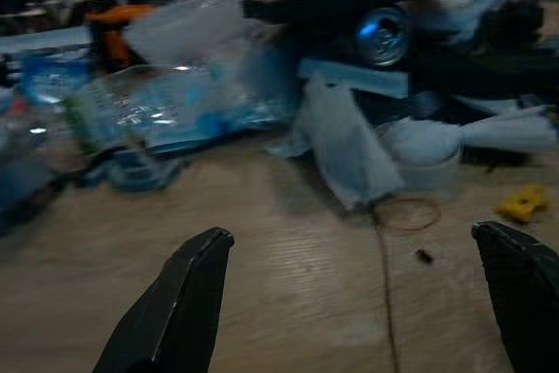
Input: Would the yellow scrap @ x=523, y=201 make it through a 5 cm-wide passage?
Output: Yep
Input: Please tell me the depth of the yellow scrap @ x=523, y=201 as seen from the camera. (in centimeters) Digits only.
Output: 32.6
